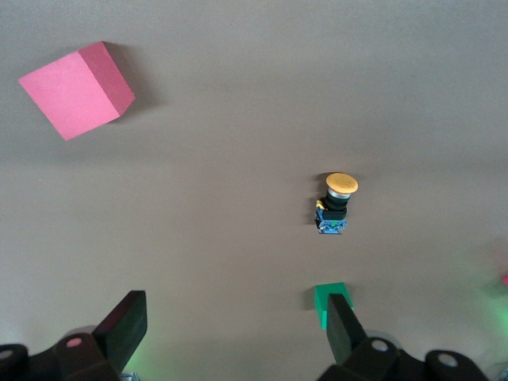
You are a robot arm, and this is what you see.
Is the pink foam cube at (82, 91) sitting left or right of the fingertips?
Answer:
Left, as far as I can tell.
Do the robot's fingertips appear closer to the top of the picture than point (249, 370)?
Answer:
Yes.
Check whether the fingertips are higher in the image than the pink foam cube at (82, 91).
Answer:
No.
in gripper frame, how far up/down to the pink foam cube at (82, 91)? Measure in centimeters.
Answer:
The gripper should go 14.0 centimeters up.
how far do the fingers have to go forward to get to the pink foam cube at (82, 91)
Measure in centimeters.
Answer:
10.7 centimeters forward.
